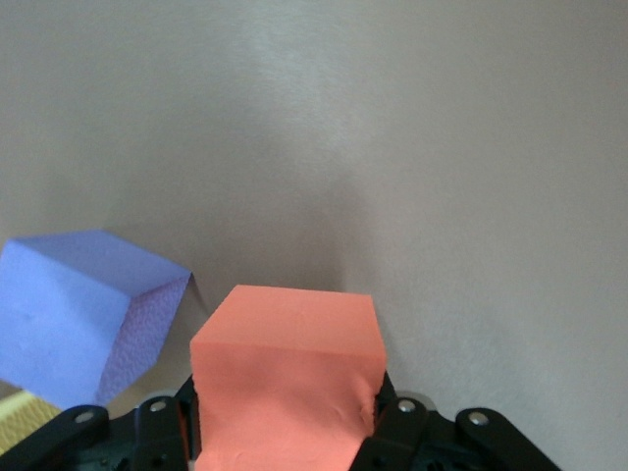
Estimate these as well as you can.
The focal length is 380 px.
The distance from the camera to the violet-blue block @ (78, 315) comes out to 16 cm.
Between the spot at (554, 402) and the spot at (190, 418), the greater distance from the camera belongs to the spot at (554, 402).
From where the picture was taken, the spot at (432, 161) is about 20 cm away.
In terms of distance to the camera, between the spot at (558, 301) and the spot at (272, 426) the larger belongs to the spot at (558, 301).
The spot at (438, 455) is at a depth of 10 cm.
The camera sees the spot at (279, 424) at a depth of 12 cm.
